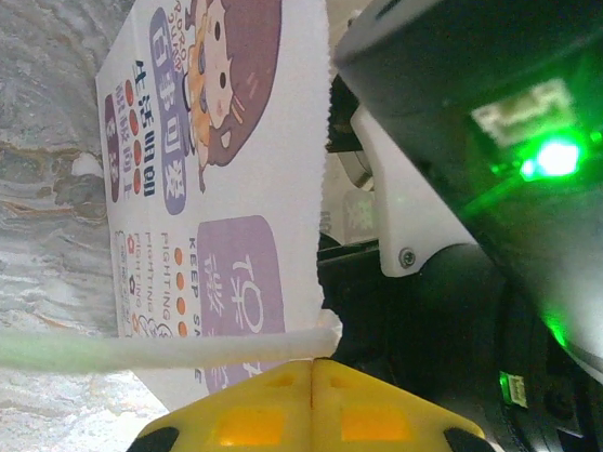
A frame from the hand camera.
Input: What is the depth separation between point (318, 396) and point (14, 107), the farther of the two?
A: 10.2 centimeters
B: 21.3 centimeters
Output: B
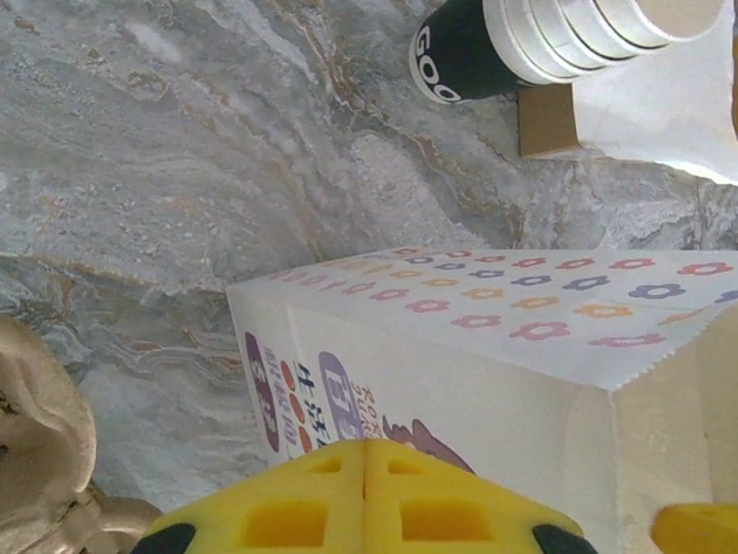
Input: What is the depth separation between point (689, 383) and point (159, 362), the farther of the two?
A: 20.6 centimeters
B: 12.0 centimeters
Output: A
